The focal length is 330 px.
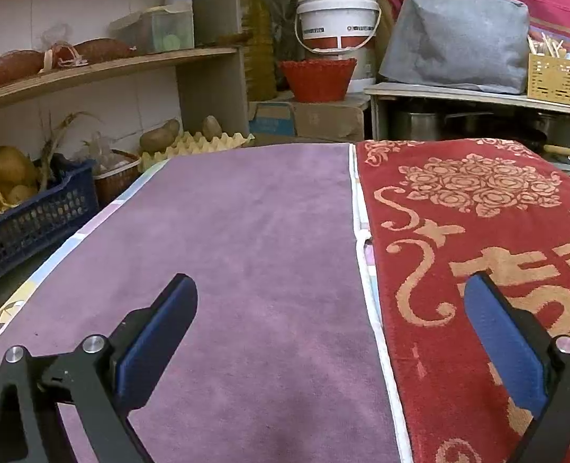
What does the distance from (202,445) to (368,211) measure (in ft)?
0.945

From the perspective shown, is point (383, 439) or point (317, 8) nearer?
point (383, 439)

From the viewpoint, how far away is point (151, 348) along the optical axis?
8.4 cm

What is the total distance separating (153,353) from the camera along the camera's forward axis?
0.085 m

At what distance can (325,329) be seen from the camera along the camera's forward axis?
21.7cm

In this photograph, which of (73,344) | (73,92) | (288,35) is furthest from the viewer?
(288,35)

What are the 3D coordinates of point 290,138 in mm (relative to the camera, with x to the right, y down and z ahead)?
(13, -262, 904)

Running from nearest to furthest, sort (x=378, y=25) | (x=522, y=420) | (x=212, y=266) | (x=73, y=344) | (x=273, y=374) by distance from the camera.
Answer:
1. (x=522, y=420)
2. (x=273, y=374)
3. (x=73, y=344)
4. (x=212, y=266)
5. (x=378, y=25)

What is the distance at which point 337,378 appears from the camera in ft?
0.595

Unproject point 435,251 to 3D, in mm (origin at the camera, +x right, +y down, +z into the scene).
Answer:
(134, 21, 273)

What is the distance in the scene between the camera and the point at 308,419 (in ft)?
0.522

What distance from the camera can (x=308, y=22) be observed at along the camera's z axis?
96.8 centimetres

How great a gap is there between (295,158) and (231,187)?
0.129 metres

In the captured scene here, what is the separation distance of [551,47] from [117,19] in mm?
1214

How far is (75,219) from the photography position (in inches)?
20.55

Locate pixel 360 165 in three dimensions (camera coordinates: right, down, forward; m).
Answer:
(0.111, -0.097, 0.471)

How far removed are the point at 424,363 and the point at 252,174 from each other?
1.247 ft

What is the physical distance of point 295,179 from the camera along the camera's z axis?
0.461m

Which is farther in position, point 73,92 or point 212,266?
point 73,92

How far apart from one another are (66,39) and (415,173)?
33.14 inches

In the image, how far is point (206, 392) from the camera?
7.11 inches

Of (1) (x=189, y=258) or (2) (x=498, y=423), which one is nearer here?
(2) (x=498, y=423)

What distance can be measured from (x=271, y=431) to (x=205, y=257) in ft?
0.622
